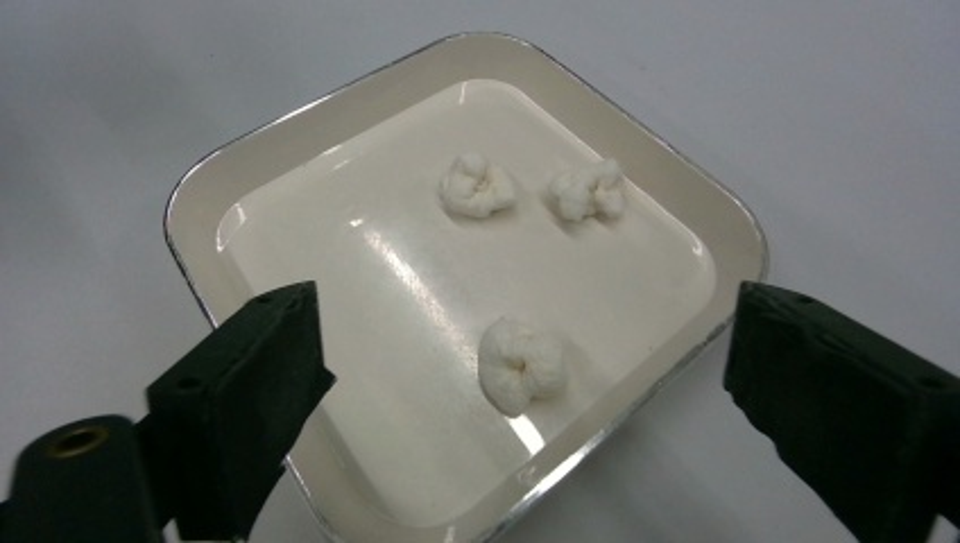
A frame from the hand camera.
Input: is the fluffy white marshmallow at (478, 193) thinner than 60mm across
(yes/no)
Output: Yes
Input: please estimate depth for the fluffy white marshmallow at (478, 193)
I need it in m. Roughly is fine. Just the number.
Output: 0.17
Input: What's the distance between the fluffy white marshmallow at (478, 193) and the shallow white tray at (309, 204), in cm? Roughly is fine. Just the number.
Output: 6
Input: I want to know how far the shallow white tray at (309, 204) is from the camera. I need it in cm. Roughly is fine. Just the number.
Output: 18
